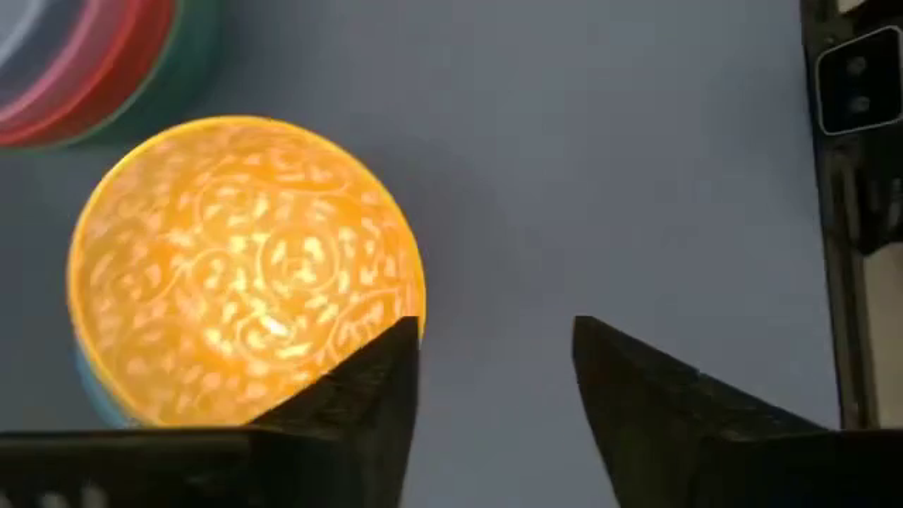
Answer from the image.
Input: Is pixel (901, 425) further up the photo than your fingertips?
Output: No
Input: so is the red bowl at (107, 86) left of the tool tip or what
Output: Yes
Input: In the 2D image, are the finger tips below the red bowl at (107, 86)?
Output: Yes
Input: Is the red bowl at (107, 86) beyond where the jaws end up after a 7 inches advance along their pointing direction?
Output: No
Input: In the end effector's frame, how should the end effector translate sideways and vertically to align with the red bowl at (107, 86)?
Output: Left: 5.7 inches, up: 2.3 inches
